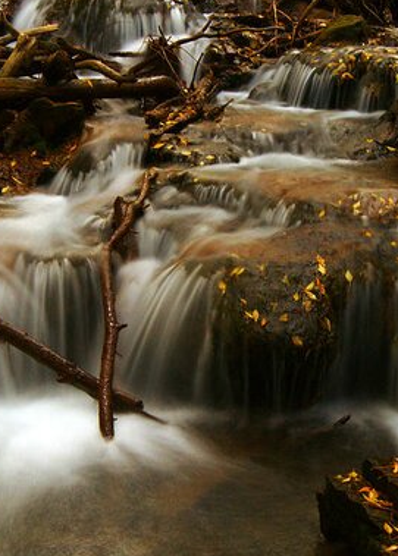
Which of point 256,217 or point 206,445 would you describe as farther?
point 256,217

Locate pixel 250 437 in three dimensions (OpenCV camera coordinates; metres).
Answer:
(0.40, 1.21, 5.33)

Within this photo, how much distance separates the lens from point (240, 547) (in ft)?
13.3

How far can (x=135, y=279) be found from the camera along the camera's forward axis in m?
6.47

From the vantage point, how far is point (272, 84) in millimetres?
10350

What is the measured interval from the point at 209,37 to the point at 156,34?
3.26ft

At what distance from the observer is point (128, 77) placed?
9.48m

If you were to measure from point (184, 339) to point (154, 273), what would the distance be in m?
0.83

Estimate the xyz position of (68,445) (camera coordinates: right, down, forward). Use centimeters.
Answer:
(-95, 122, 518)

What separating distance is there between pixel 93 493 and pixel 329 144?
5663mm

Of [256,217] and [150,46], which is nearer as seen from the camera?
[256,217]

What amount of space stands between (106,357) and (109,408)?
0.39 m

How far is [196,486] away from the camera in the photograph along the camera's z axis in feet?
15.5

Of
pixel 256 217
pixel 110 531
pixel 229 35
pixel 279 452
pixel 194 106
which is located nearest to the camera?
pixel 110 531

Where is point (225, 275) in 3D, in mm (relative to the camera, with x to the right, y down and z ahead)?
(231, -31, 5961)

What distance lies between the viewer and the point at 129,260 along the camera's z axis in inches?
263

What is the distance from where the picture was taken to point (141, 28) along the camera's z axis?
1149 centimetres

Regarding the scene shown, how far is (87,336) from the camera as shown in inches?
248

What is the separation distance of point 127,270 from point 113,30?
6.39 metres

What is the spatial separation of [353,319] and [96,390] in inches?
85.3

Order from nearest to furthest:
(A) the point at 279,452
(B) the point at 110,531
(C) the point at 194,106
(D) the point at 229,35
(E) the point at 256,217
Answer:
(B) the point at 110,531 < (A) the point at 279,452 < (E) the point at 256,217 < (C) the point at 194,106 < (D) the point at 229,35

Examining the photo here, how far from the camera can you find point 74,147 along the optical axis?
29.1ft

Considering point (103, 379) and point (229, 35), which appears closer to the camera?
point (103, 379)
